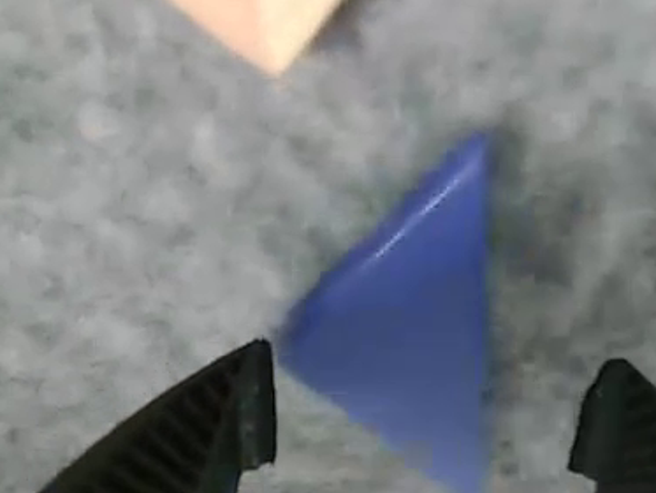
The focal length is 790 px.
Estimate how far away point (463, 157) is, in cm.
11.0
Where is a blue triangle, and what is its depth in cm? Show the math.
Position in the image: (417, 324)
Edge pixels: (287, 315), (488, 316)
Apparent size = sqrt((488 - 287)^2 + (316 - 315)^2) = 201 px
Actual size: about 3.3 cm
Distance = focal length * actual size / apparent size = 790 * 3.3 / 201 = 13.0 cm
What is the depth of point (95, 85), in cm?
11.5
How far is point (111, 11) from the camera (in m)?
0.109
